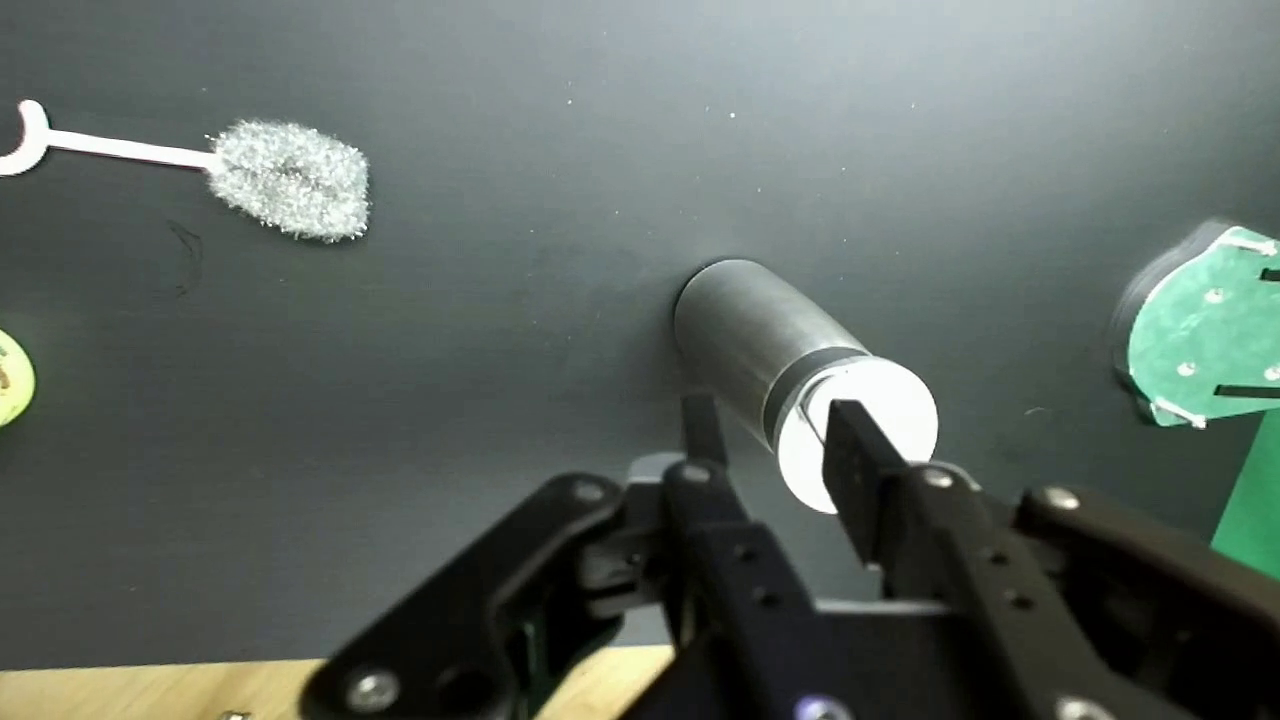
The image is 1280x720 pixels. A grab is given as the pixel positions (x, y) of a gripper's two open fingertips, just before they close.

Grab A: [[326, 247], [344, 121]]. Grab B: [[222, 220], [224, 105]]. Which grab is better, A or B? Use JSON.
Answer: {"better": "A", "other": "slips"}

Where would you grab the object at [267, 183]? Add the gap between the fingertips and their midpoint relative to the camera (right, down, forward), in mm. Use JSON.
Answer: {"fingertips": [[293, 243], [294, 109]], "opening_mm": 87, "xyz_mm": [-230, -122, 482]}

